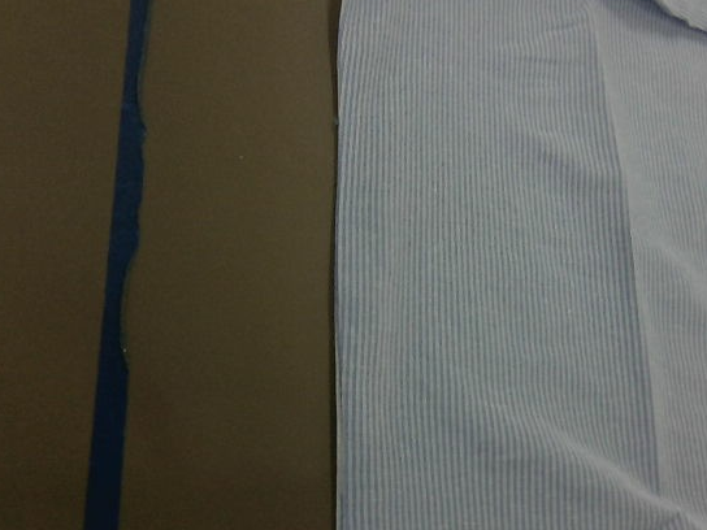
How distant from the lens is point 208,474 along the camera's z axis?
20.2 cm

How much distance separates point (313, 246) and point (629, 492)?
155 mm

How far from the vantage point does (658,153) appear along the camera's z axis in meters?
0.287

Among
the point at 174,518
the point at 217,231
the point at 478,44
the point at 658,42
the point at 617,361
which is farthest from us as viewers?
the point at 658,42

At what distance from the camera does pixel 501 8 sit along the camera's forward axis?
0.290m

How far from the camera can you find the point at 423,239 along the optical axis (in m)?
0.247

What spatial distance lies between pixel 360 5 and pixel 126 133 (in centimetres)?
11.9

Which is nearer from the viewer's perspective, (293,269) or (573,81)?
(293,269)

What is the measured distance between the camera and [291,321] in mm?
225

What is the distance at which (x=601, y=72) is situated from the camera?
11.57 inches

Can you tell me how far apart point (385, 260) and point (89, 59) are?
0.138 m

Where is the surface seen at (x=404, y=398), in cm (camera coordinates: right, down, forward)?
(1.9, 4.9, 22.2)

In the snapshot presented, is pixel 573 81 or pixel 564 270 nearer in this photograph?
pixel 564 270

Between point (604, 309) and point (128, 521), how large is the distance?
0.201 metres

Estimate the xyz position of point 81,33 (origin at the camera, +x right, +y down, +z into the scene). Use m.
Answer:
(-0.106, -0.090, 0.237)

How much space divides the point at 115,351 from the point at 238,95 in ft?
0.365

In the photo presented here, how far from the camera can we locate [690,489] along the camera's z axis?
0.244 metres

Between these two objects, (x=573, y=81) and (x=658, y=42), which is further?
(x=658, y=42)

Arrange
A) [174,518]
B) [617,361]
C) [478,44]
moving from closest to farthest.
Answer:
1. [174,518]
2. [617,361]
3. [478,44]

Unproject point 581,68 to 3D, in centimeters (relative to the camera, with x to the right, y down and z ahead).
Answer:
(11.0, -9.5, 29.2)

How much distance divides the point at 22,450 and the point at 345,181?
5.80 inches

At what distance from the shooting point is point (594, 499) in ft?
0.749

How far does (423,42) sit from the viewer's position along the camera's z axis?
0.901ft
